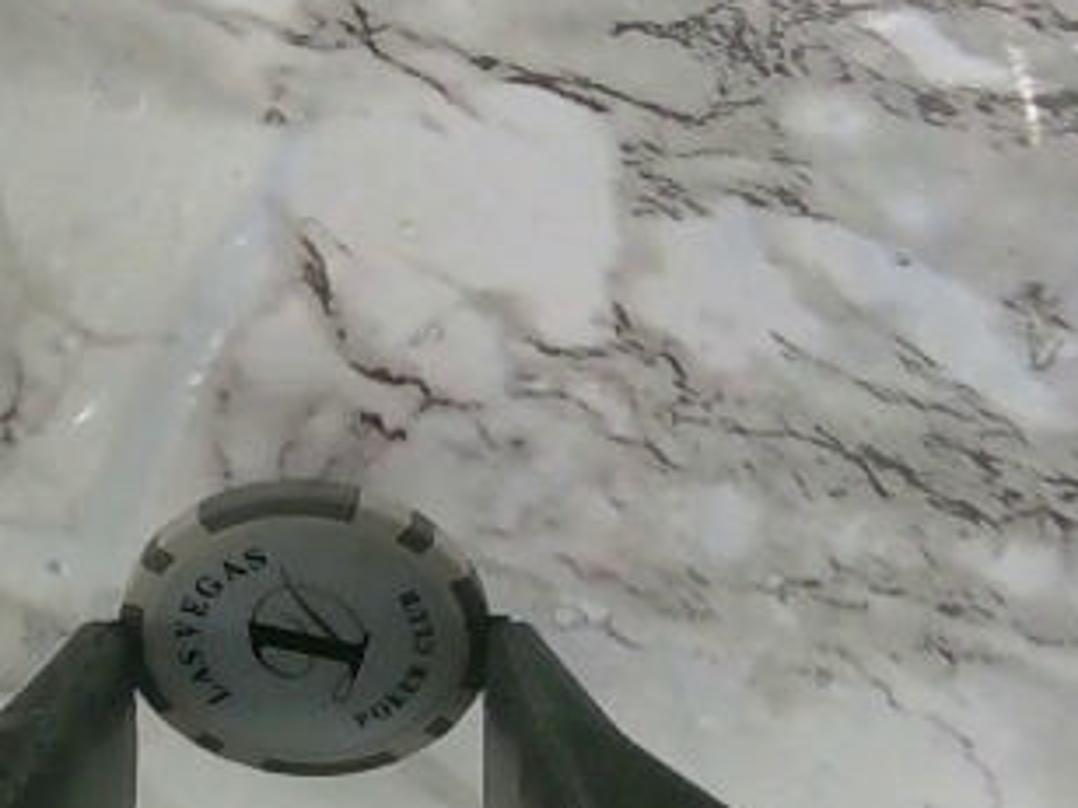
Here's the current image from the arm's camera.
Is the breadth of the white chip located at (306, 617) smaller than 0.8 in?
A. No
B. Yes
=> A. No
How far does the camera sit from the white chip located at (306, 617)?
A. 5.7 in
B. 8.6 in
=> A. 5.7 in
